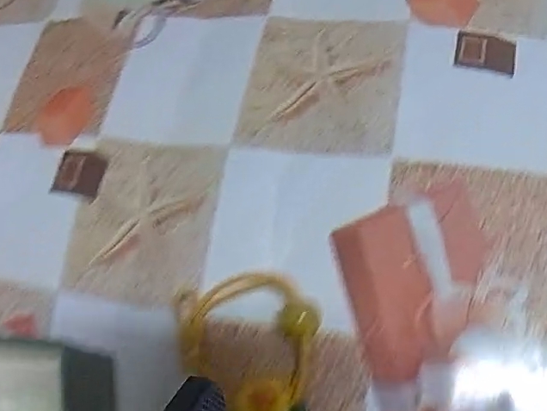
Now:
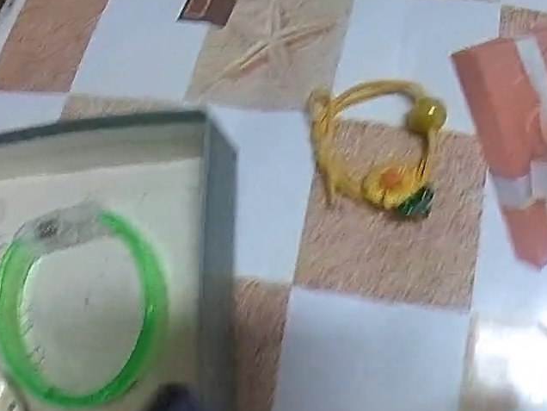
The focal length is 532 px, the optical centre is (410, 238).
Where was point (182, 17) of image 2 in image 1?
[55, 187]
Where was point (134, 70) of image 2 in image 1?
[14, 249]
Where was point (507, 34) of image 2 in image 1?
[397, 200]
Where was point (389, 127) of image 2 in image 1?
[261, 328]
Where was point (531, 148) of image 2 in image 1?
[420, 347]
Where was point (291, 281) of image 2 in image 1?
out of view
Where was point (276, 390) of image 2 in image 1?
out of view
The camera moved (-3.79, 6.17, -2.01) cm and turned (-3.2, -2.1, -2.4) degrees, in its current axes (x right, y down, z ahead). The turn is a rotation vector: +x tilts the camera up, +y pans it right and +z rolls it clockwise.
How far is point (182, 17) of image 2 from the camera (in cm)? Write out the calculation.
In image 1: (55, 187)
Lens distortion: too large to triangulate
Estimated depth ≈ 21.1 cm
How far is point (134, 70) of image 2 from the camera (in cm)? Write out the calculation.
In image 1: (14, 249)
Lens distortion: too large to triangulate
Estimated depth ≈ 20.4 cm
